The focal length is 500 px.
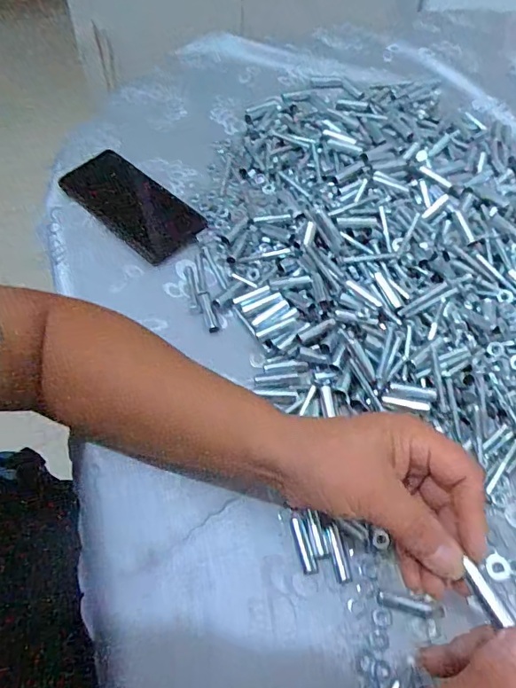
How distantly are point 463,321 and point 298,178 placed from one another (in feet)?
0.789

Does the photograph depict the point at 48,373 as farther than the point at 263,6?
No

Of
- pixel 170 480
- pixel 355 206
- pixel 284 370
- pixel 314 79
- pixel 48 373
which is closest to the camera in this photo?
pixel 48 373

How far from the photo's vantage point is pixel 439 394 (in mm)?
419

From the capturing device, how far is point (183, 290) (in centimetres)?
48.8

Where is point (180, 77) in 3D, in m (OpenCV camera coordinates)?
(-0.104, -0.357, 0.665)

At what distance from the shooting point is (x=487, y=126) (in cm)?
61.2

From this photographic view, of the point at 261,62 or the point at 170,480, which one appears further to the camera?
the point at 261,62

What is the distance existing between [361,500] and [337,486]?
15 mm

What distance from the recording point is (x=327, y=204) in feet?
1.709

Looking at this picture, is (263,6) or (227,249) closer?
(227,249)

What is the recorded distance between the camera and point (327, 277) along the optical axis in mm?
474

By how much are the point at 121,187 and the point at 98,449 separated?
0.965 feet

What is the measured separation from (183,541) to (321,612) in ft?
0.376

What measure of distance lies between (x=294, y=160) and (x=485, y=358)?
0.302 metres

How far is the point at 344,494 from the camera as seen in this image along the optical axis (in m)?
0.288

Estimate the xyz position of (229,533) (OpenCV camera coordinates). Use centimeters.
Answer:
(-2.2, 14.8, 38.7)

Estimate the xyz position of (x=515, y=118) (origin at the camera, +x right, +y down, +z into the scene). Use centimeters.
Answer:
(32.6, -28.6, 62.9)

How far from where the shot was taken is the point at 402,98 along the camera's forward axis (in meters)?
0.638

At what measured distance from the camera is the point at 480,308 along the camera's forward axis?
17.56 inches

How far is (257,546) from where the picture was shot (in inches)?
15.10

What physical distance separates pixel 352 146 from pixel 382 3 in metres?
1.190

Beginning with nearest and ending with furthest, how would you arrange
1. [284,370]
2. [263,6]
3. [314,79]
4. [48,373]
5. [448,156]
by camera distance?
[48,373]
[284,370]
[448,156]
[314,79]
[263,6]
